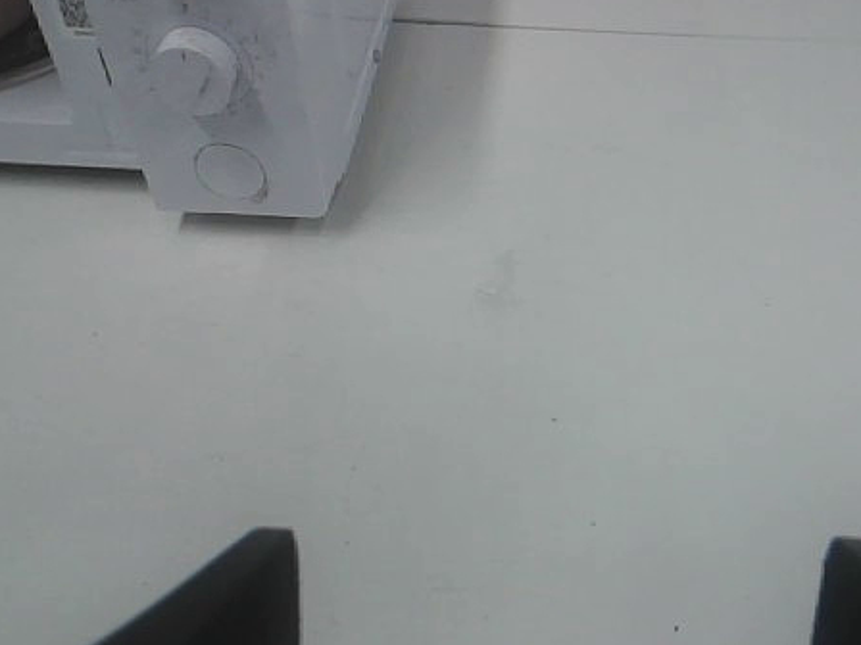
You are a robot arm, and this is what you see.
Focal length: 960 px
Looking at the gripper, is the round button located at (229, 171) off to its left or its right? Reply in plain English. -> In this image, the round button located at (229, 171) sits on the gripper's left.
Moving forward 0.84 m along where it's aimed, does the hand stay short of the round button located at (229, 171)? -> Nope.
